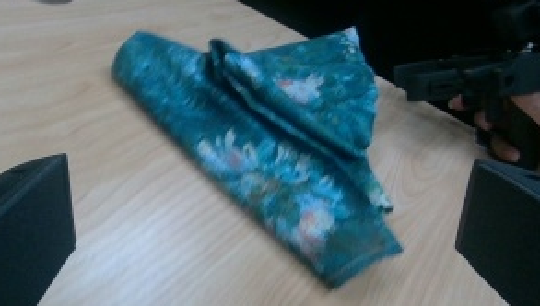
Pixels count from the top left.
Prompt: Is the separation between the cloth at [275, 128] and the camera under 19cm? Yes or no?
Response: No.

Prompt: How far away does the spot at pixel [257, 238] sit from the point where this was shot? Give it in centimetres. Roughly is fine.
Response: Somewhere near 22cm.

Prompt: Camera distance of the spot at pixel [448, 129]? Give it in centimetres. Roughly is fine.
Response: Close to 43cm.

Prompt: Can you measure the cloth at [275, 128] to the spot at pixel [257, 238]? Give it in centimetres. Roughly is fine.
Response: approx 9cm

